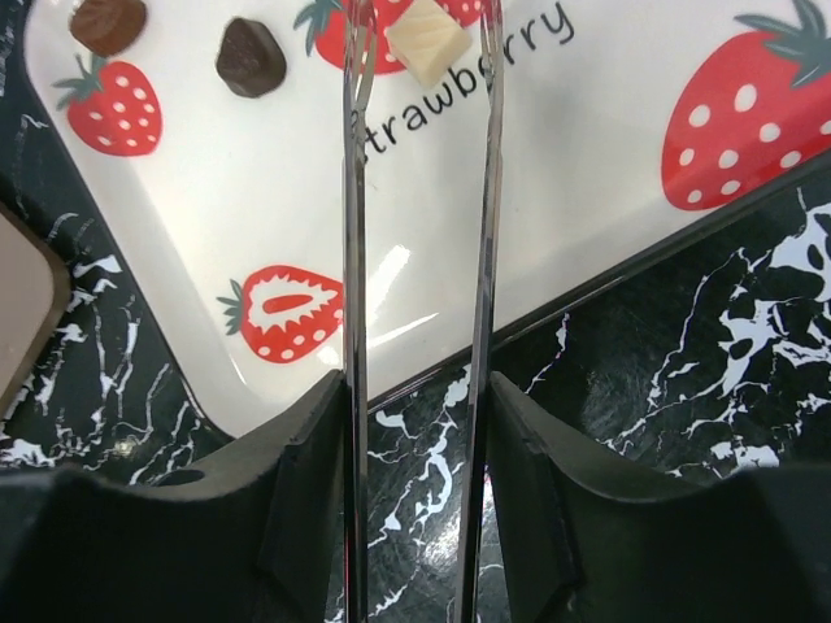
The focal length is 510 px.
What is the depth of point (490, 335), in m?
0.208
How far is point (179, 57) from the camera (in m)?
0.244
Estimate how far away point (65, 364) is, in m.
0.278
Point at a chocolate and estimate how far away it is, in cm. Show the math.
Location: (249, 61)
Endpoints: (220, 76), (274, 40)
Apparent size = sqrt((274 - 220)^2 + (76 - 40)^2) = 65 px
Physical size: about 2.9 cm
Depth = focal length * physical size / apparent size = 510 * 2.9 / 65 = 22.8 cm
